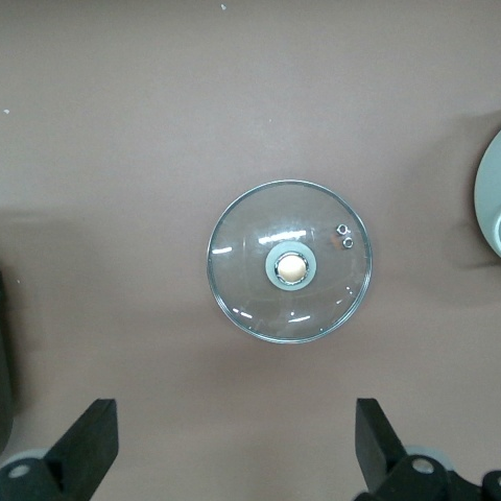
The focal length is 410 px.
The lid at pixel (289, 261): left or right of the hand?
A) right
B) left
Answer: A
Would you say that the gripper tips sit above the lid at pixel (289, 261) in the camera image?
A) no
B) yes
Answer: A
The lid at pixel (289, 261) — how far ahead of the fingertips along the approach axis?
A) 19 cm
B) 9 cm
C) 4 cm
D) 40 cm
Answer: D
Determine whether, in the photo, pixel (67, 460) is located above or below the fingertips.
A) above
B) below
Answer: B
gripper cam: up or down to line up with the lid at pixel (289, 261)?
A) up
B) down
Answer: A
